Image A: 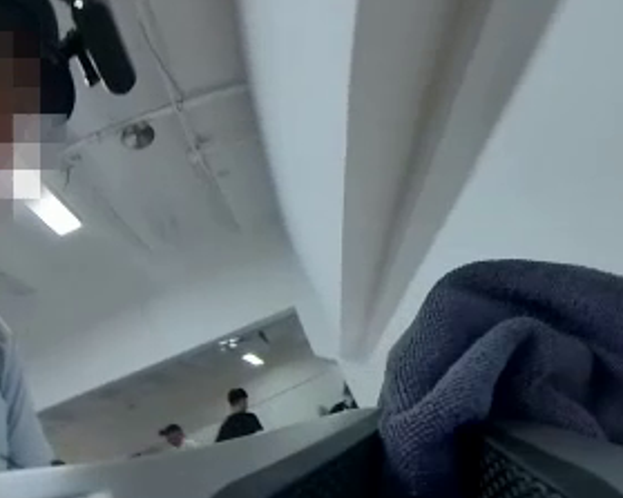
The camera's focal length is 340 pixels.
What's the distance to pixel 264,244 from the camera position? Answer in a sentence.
It's about 3.76 meters away.
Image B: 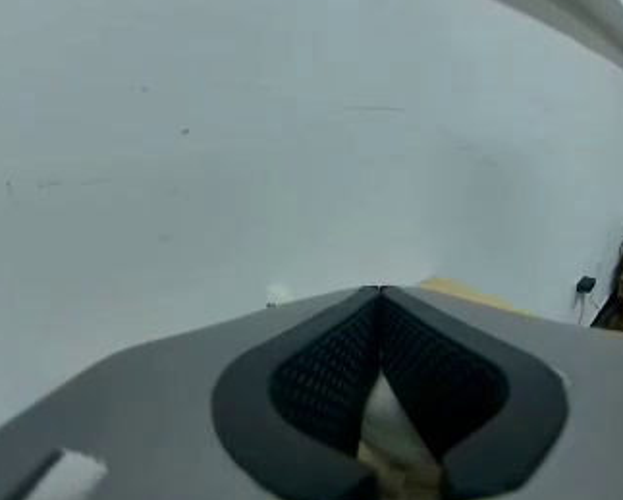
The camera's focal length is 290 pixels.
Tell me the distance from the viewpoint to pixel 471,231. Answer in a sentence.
Pixel 471,231 sits about 0.53 meters away.
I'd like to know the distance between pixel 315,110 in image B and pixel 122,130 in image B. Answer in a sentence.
It comes to 0.24 meters.
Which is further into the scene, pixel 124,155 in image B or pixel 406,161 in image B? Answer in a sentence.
Pixel 406,161 in image B is further away.
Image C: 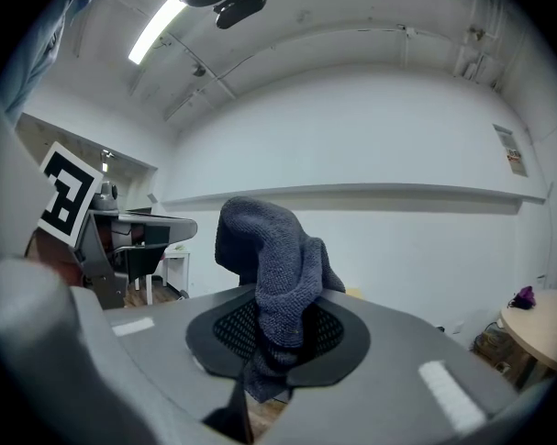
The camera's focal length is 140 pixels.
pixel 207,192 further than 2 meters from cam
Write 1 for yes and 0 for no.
0
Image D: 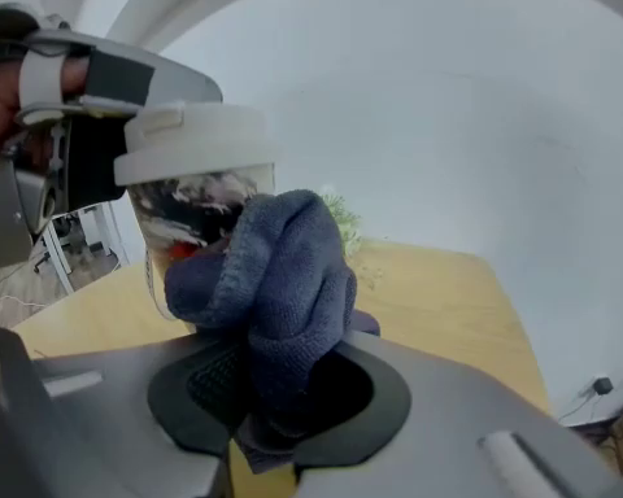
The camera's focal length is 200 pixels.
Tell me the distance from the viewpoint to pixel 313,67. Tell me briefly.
Somewhere near 0.29 meters.
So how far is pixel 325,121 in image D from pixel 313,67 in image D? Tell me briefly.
Straight line: 0.12 meters.
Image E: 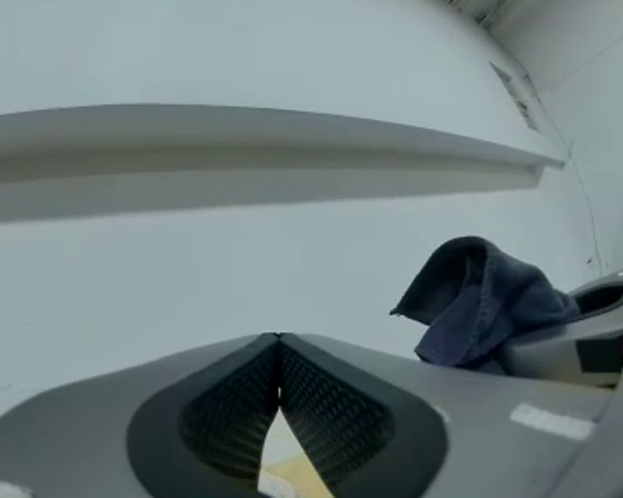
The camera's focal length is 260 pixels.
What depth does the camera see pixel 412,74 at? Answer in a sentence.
I'd estimate 0.80 meters.
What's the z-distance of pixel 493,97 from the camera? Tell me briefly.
Somewhere near 1.13 meters.
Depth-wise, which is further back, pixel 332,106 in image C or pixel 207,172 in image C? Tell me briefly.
Pixel 207,172 in image C, by depth.
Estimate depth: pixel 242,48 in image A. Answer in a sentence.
The camera is 1.90 meters from pixel 242,48 in image A.
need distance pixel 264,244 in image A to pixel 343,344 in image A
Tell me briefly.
Looks like 1.74 meters.
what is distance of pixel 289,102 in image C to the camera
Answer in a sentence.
I'd say 1.23 meters.
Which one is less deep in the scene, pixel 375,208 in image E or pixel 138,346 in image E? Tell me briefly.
Going with pixel 138,346 in image E.
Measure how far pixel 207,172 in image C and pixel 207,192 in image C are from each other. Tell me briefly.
Straight line: 0.29 meters.
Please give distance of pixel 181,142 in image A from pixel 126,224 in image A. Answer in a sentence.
That's roughly 1.13 meters.
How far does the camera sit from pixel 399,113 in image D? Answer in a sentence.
The depth is 0.28 meters.
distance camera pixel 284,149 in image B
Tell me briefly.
Roughly 0.37 meters from the viewpoint.
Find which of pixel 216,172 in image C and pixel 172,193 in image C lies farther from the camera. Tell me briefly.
Looks like pixel 172,193 in image C.
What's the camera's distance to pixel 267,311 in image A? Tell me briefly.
Depth: 3.42 meters.
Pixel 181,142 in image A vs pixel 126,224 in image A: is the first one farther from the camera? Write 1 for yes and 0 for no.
0
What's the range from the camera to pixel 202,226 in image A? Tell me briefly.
3.71 meters from the camera.
